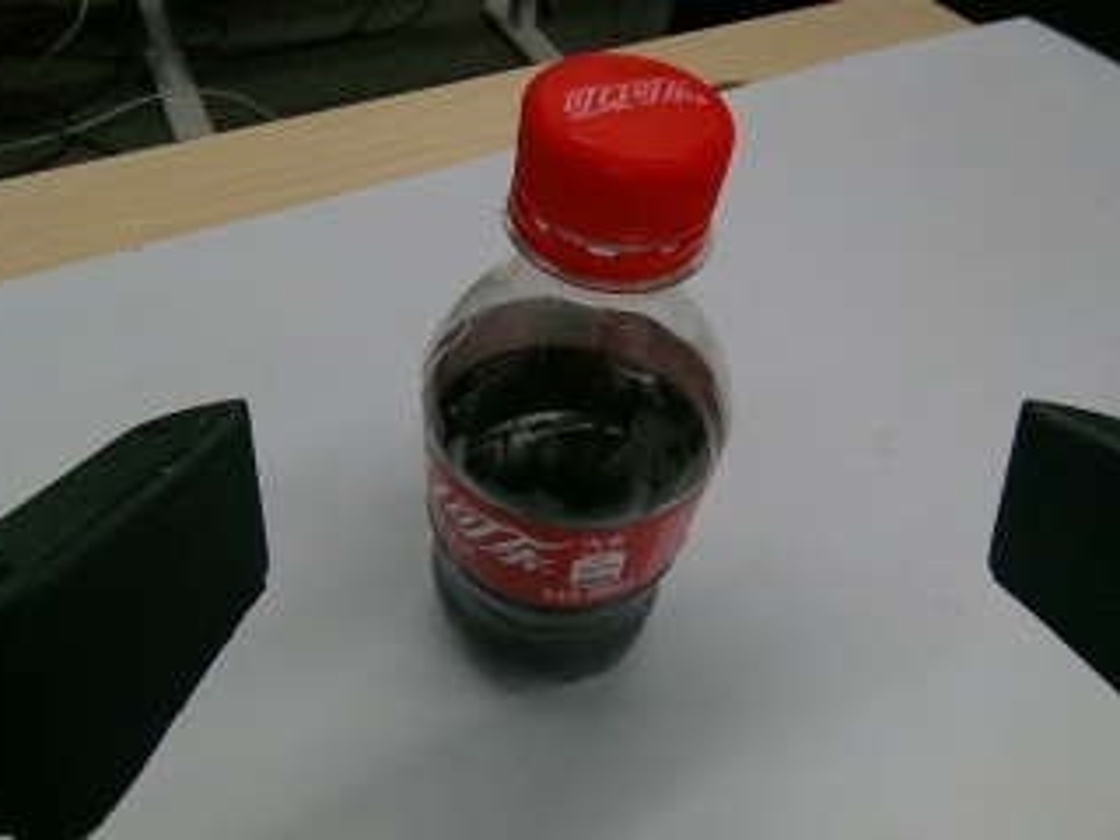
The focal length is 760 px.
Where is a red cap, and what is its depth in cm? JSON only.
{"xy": [624, 120], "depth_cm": 11.6}
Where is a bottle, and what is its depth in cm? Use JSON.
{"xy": [575, 372], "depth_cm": 13.8}
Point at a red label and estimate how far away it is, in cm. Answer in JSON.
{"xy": [558, 568], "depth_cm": 15.1}
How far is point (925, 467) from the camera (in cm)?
27.7
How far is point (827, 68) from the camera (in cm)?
45.5
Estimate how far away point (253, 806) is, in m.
0.187
